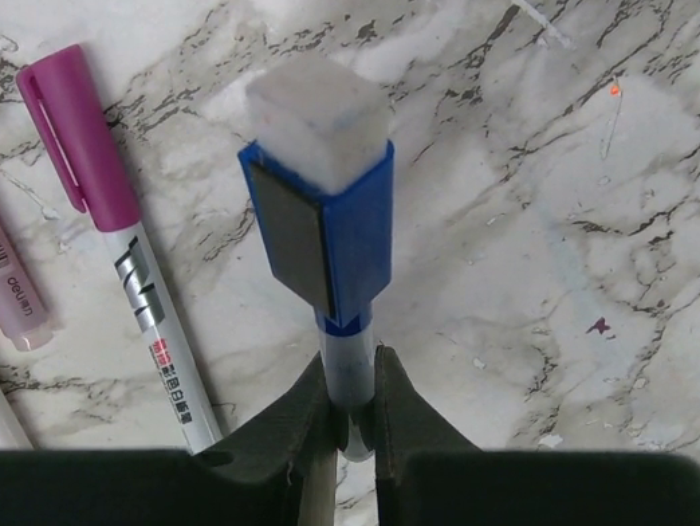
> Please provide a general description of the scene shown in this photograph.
A dark gripper holds an upright object with a translucent lower section, a blue upper body bearing a dark panel, and a whitish block at the top. Beneath it is a white surface with dark, marble-like veining. Several pen-like items lie on the left side of the surface.
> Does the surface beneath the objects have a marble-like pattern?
Yes, it does.
> Pick the nearer of the magenta-capped white pen @ x=118, y=252 and the surface at x=514, y=353.
Depth-wise, of the magenta-capped white pen @ x=118, y=252 and the surface at x=514, y=353, the nearer is the magenta-capped white pen @ x=118, y=252.
